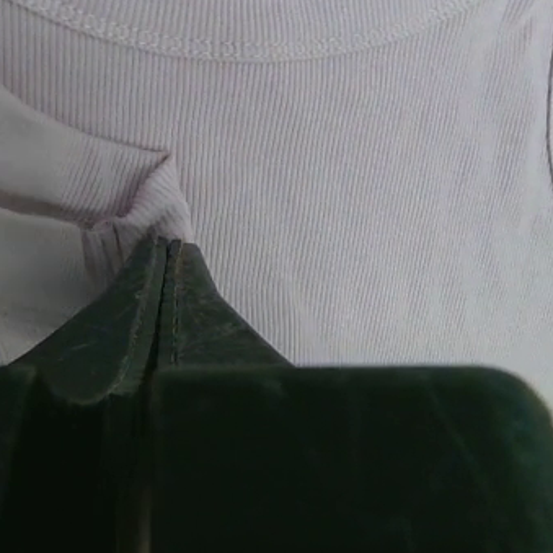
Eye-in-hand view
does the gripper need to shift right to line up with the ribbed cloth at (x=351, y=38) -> yep
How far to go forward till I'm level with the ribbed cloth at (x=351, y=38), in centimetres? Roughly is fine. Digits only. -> 5
